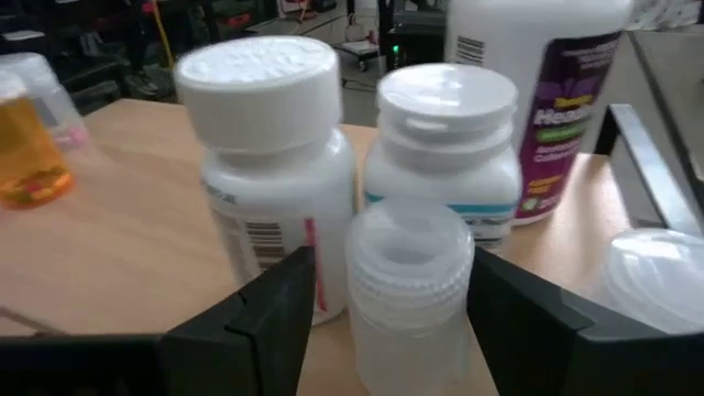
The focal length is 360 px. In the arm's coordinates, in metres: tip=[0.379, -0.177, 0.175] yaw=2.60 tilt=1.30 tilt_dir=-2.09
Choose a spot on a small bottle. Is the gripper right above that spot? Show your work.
Small bottle: at (441, 160)
Where the gripper would land: (394, 258)
Error right in the picture ≈ 0.015 m
Error up in the picture ≈ 0.007 m
Picture right, in the arm's axes = (cos(yaw), sin(yaw)) = (cos(2.60), sin(2.60)) = (-0.857, 0.516)
Picture up, in the arm's axes = (-sin(yaw), cos(yaw)) = (-0.516, -0.857)
Move = error right × picture right + error up × picture up = 0.015 × (-0.857, 0.516) + 0.007 × (-0.516, -0.857) = (-0.016, 0.002) m
New position = tip + move = (0.379, -0.177) + (-0.016, 0.002) = (0.363, -0.175) m
Distance to move = √((-0.016)² + 0.002²) = 0.016 m
Lined up (within 0.02 m)? 0.016 < 0.02, so yes
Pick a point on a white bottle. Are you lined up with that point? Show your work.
White bottle: at (257, 83)
Where the gripper would land: (394, 258)
Error right in the picture ≈ -0.030 m
Error up in the picture ≈ 0.007 m
Picture right, in the arm's axes = (cos(yaw), sin(yaw)) = (cos(2.60), sin(2.60)) = (-0.857, 0.516)
Picture up, in the arm's axes = (-sin(yaw), cos(yaw)) = (-0.516, -0.857)
Move = error right × picture right + error up × picture up = -0.030 × (-0.857, 0.516) + 0.007 × (-0.516, -0.857) = (0.022, -0.021) m
New position = tip + move = (0.379, -0.177) + (0.022, -0.021) = (0.401, -0.198) m
Distance to move = √(0.022² + (-0.021)²) = 0.030 m
Lined up (within 0.02 m)? 0.030 ≥ 0.02, so no
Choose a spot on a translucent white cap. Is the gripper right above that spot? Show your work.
Translucent white cap: at (409, 246)
Where the gripper would land: (394, 258)
Error right in the picture ≈ 0.004 m
Error up in the picture ≈ -0.013 m (measured in the arm's xy plane; from this camera angle, the point appears above the landing spot)
Picture right, in the arm's axes = (cos(yaw), sin(yaw)) = (cos(2.60), sin(2.60)) = (-0.857, 0.516)
Picture up, in the arm's axes = (-sin(yaw), cos(yaw)) = (-0.516, -0.857)
Move = error right × picture right + error up × picture up = 0.004 × (-0.857, 0.516) + (-0.013) × (-0.516, -0.857) = (0.003, 0.013) m
New position = tip + move = (0.379, -0.177) + (0.003, 0.013) = (0.382, -0.164) m
Distance to move = √(0.003² + 0.013²) = 0.013 m
Lined up (within 0.02 m)? 0.013 < 0.02, so yes
